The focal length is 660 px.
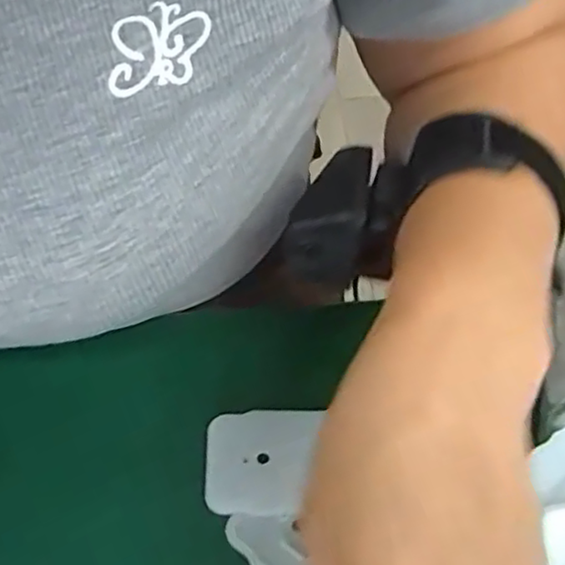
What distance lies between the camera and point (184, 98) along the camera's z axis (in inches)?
6.90

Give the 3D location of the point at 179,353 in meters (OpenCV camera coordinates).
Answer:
(-0.053, 0.037, 0.335)

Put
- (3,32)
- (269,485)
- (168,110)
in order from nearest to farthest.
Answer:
1. (3,32)
2. (168,110)
3. (269,485)

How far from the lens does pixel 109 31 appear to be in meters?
0.161

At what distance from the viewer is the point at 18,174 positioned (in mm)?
172

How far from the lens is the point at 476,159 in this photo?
227 millimetres

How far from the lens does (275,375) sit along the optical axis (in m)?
0.328

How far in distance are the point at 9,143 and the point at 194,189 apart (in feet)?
0.177

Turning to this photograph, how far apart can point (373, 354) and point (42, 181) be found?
102 mm

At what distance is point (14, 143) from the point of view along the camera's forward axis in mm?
167

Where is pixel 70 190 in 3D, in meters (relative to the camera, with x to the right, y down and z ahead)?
(-0.057, -0.025, 0.178)

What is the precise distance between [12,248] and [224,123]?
0.230 feet

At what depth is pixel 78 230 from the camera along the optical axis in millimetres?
183

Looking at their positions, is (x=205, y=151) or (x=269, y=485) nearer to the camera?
(x=205, y=151)

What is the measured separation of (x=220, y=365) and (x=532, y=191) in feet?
0.580

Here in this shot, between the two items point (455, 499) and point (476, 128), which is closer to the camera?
point (455, 499)

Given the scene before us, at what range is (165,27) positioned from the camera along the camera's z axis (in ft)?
0.553

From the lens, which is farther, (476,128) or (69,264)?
(476,128)

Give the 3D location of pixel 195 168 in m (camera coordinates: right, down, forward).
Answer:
(-0.026, -0.034, 0.196)

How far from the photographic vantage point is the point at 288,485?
260 millimetres

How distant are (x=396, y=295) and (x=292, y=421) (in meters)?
0.099

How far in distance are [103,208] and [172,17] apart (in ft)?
0.175

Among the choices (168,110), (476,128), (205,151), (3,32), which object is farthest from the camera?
(476,128)
